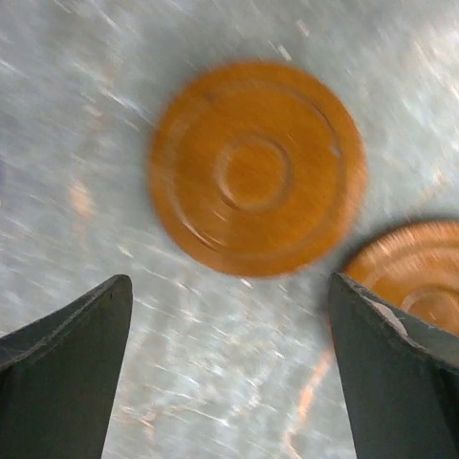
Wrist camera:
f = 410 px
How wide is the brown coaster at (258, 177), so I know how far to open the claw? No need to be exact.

Something like 109 mm.

